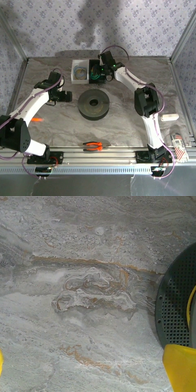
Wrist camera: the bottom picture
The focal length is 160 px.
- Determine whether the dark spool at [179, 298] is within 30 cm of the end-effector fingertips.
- yes
